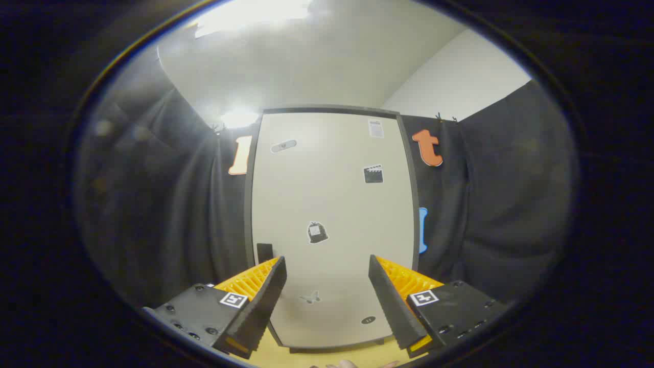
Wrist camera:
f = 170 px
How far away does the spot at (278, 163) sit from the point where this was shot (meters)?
0.321 meters.
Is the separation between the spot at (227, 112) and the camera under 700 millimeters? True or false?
False.
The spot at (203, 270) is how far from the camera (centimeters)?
67.9 centimeters.
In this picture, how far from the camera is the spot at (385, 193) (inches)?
12.9 inches.
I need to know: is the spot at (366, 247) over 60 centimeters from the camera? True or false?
False.
